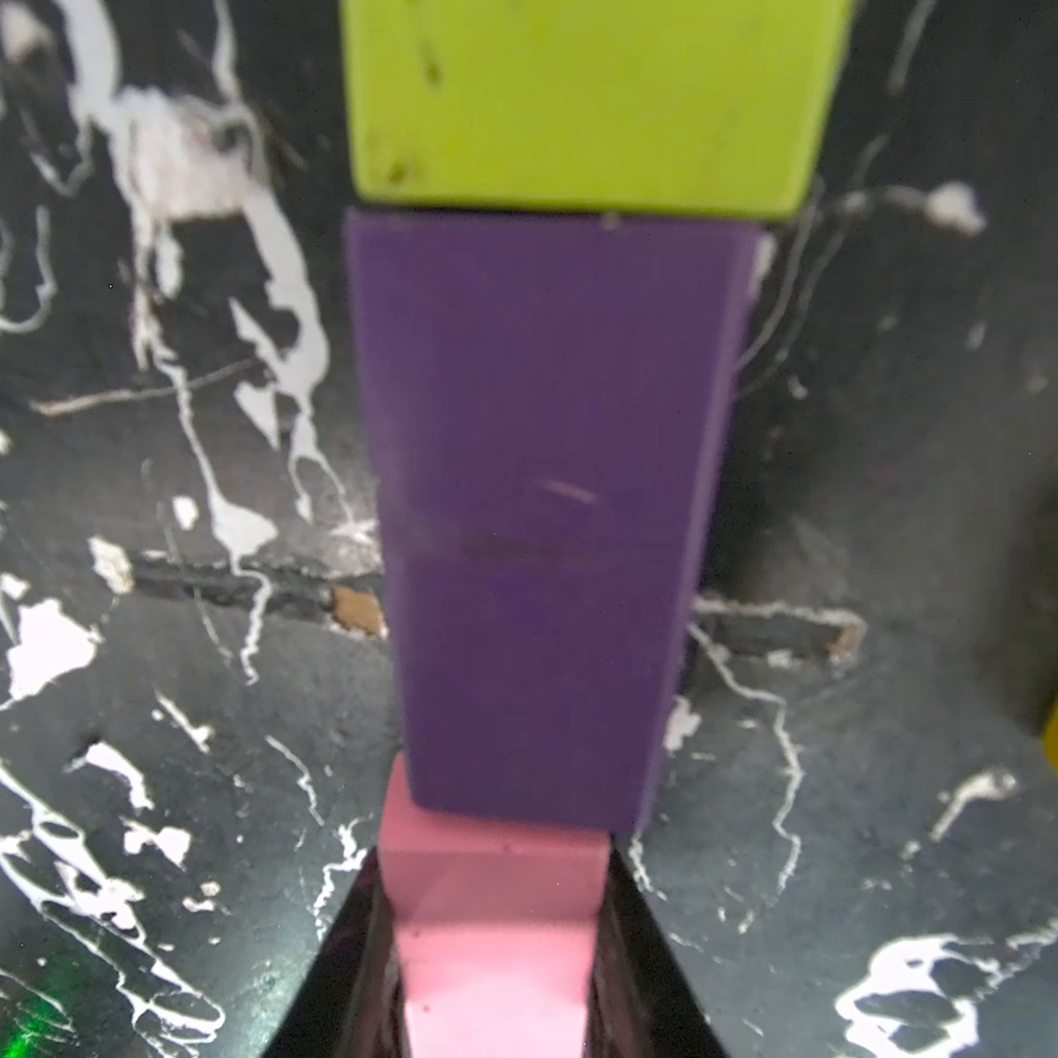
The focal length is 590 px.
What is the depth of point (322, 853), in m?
0.103
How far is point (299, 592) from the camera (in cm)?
7.7
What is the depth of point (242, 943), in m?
0.121
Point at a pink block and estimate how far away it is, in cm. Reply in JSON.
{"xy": [492, 890], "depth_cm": 7.5}
